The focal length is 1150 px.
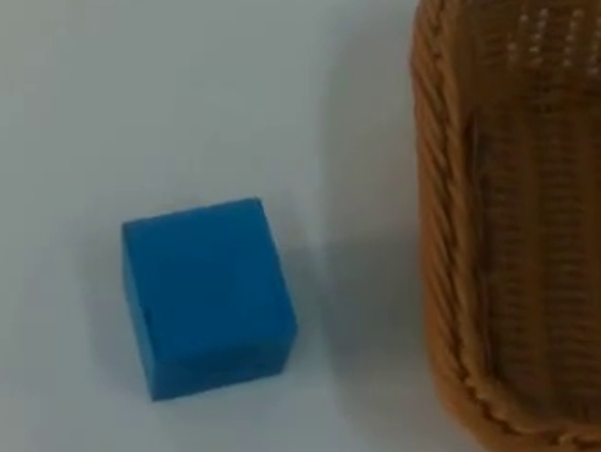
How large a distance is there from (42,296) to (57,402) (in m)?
0.041

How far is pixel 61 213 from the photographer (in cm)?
43.6

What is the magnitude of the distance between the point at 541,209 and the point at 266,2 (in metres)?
0.145

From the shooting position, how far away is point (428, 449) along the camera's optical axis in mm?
410

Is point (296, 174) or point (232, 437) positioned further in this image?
point (296, 174)

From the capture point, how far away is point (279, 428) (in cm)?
40.7

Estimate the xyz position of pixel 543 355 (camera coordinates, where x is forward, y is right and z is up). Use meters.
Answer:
(0.422, 0.088, -0.047)

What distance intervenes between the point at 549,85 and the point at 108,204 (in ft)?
0.595

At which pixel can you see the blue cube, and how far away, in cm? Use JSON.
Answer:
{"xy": [204, 298], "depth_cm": 37.4}

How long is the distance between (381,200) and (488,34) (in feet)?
0.243

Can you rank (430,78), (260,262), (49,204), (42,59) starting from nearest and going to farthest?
1. (260,262)
2. (430,78)
3. (49,204)
4. (42,59)

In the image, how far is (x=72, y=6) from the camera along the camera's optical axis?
481 mm

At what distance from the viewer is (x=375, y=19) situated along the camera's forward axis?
49.6 centimetres

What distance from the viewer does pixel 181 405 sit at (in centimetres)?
40.7

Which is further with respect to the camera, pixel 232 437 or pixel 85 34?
pixel 85 34

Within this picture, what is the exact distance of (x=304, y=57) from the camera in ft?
1.584

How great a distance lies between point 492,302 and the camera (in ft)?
1.409

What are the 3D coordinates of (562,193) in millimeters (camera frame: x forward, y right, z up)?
(455, 101, 12)
